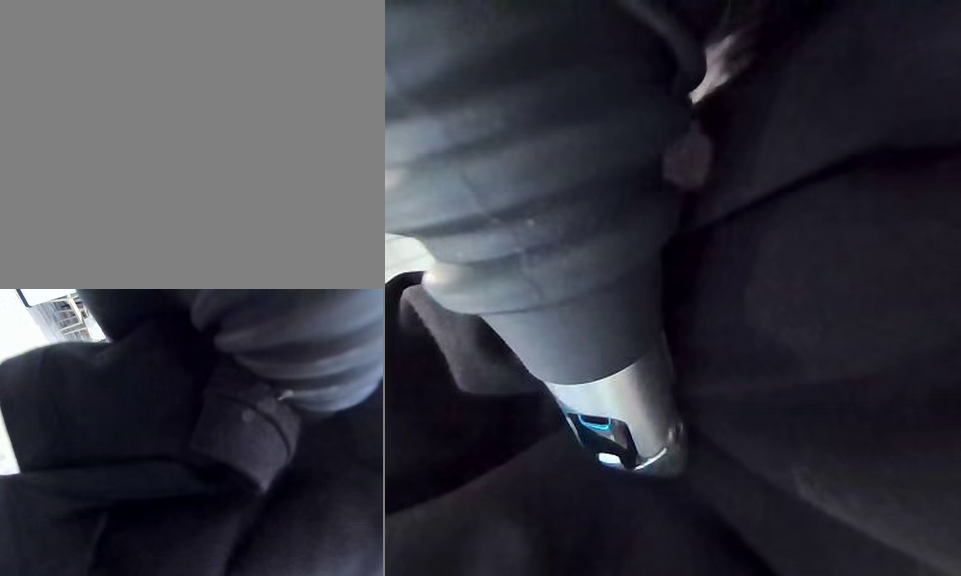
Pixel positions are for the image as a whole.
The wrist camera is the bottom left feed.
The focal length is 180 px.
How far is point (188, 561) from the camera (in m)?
0.067
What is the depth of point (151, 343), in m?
0.078
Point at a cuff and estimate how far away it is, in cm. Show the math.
Position in the image: (246, 429)
Opposite edges: (204, 399), (292, 455)
Apparent span = sqrt((292 - 204)^2 + (455 - 399)^2) = 104 px
Real span ≈ 4.2 cm
Distance = focal length * real span / apparent span = 180 * 4.2 / 104 = 7.3 cm
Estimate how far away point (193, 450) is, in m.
0.072
